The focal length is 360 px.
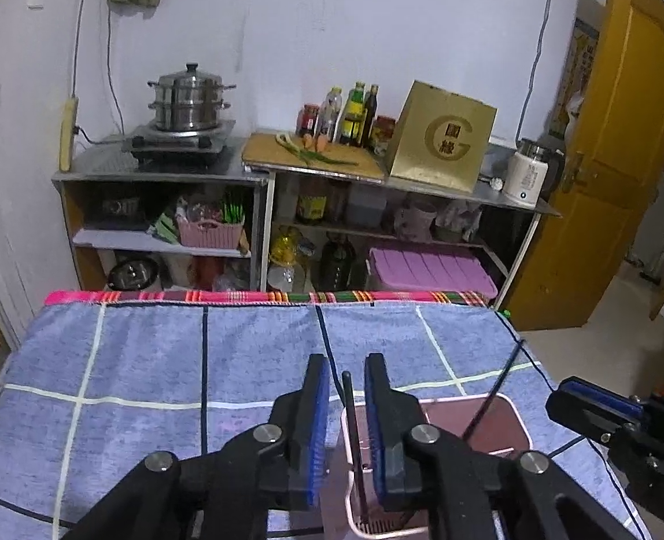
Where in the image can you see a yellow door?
(626, 157)

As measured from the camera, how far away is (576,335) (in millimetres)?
1729

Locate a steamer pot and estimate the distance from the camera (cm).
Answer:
(190, 99), 98.2 cm

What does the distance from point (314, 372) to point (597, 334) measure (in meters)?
2.41

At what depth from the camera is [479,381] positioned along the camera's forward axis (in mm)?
456

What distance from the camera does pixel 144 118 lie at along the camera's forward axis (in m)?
1.26

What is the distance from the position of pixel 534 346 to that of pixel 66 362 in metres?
1.88

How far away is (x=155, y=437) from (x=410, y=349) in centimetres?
35.6

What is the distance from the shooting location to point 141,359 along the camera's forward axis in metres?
0.39

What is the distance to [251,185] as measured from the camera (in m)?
1.01

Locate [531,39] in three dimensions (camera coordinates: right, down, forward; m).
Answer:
(0.909, -1.079, 1.195)

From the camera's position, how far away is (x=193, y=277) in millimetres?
1424

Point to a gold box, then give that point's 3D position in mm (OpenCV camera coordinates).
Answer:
(441, 140), at (339, -407, 1025)

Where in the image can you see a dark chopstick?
(353, 435)

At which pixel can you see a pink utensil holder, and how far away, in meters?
(505, 423), 0.256 meters

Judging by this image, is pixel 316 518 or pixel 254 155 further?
pixel 254 155

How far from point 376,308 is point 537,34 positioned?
5.220 feet

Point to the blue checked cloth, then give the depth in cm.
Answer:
(152,377), 37.5 cm

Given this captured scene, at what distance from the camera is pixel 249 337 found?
0.46 meters

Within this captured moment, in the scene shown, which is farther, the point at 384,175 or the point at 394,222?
the point at 394,222

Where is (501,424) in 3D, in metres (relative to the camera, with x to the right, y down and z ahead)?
(0.144, 0.133, 0.260)

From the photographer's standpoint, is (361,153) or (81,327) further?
(361,153)

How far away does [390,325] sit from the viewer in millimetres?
521
